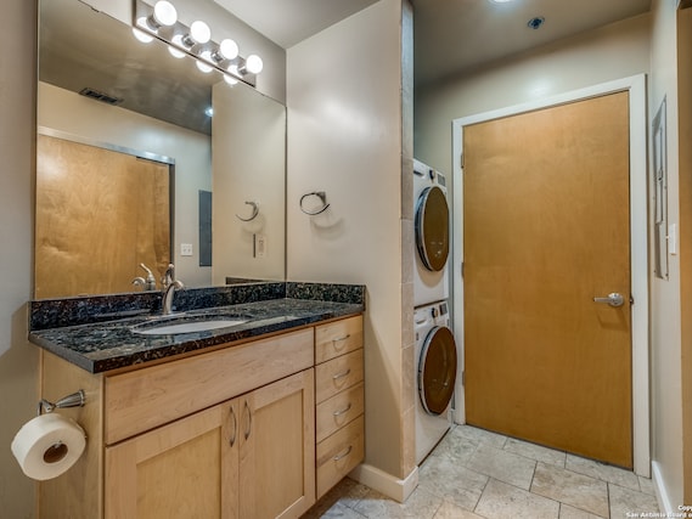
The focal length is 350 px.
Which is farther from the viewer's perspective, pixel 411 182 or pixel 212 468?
pixel 411 182

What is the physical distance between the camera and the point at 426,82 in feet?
8.45

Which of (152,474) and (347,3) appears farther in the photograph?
(347,3)

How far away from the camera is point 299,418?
4.68ft

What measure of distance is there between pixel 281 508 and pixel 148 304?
100cm

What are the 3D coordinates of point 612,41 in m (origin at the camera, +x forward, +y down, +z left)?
(1.98, -1.23, -1.50)

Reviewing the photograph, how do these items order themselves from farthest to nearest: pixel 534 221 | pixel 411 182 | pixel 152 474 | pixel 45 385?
pixel 534 221
pixel 411 182
pixel 45 385
pixel 152 474

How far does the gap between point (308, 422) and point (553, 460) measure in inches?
61.0

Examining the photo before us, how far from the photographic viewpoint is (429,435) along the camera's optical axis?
2.04 m

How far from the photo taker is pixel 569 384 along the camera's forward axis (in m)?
2.08

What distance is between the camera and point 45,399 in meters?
1.18

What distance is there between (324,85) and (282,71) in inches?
14.3

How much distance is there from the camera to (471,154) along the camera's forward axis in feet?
7.86

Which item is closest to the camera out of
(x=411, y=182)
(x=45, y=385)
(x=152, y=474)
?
(x=152, y=474)

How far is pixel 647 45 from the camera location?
6.22 ft

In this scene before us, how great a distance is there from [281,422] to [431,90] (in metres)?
2.42

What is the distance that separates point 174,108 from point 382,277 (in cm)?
131

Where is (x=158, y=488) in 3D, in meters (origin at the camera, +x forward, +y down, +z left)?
(0.99, 0.66, 0.54)

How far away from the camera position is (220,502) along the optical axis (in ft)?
3.71

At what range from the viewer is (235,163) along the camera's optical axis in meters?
1.95

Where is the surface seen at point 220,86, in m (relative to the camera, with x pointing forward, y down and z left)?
(1.84, -0.92, 0.67)

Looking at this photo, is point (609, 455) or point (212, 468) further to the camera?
point (609, 455)

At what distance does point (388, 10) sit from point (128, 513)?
7.34 feet
